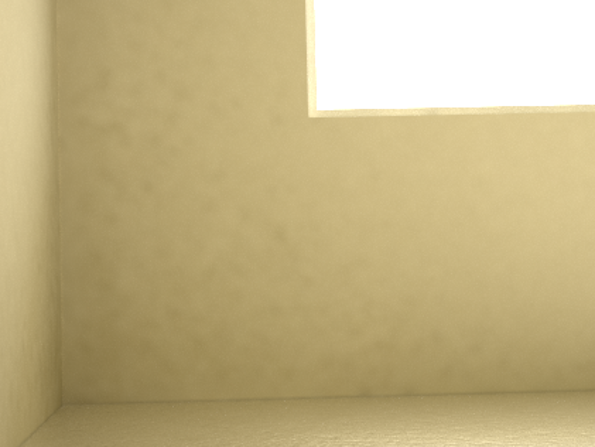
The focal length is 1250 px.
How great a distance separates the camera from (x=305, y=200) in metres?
6.87

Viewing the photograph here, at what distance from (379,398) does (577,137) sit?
1.80m

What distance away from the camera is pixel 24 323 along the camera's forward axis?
5.58 m

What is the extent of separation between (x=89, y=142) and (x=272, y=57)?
110 centimetres

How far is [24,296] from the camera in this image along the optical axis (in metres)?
5.59

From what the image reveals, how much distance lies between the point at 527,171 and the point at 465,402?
1332 millimetres

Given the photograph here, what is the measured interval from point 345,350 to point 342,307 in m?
0.23

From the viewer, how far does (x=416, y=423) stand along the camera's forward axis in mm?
5851

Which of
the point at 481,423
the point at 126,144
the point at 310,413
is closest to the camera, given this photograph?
the point at 481,423

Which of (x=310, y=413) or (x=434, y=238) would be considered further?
(x=434, y=238)

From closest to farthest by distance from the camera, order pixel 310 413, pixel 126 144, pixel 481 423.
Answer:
pixel 481 423, pixel 310 413, pixel 126 144

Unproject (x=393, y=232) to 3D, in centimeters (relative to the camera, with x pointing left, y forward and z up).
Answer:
(-53, 690, -5)

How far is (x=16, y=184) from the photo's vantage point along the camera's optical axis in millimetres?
5420

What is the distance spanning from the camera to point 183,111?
22.5ft

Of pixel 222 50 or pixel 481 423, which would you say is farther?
pixel 222 50

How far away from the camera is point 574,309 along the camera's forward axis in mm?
6945

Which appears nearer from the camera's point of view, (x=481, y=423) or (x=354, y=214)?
(x=481, y=423)

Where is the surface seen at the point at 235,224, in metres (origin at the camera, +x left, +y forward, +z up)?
(0.34, 6.85, 0.00)

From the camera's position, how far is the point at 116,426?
595 cm

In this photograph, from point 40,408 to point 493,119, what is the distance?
2893 millimetres

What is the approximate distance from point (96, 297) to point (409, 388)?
1.77 m

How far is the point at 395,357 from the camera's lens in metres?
6.89

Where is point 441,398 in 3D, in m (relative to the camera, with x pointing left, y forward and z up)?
(-0.77, 6.76, -0.93)
